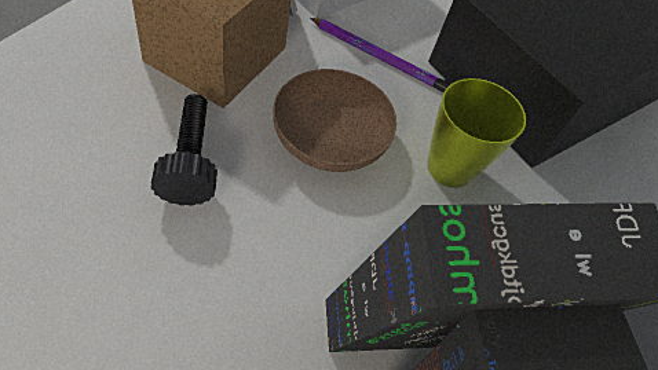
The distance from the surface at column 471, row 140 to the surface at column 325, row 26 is 7.0 inches.
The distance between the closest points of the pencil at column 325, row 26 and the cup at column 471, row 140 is 2.0 inches.
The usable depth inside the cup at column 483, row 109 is 2.2 inches.
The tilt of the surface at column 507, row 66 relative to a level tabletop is 90 deg.
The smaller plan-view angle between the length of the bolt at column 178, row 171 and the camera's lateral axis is 88 deg.
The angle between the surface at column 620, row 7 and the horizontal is 0 deg.
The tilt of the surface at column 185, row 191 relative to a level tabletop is 90 deg.
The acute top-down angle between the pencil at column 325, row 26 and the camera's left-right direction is 31 deg.
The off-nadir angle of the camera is 34 deg.
